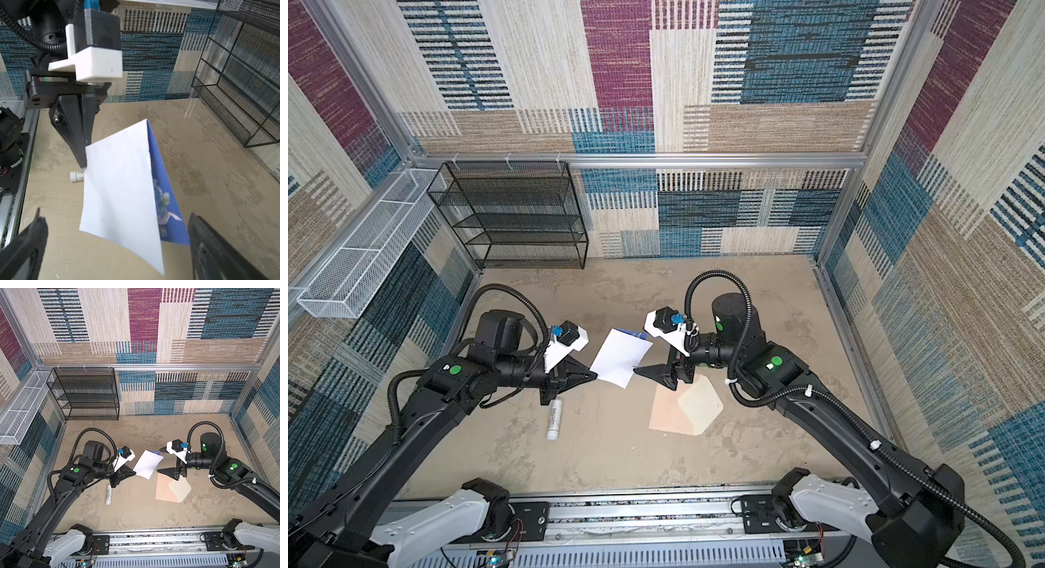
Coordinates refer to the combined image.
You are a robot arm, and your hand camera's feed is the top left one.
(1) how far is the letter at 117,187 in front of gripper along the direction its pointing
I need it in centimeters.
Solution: That'd be 4.7 centimeters.
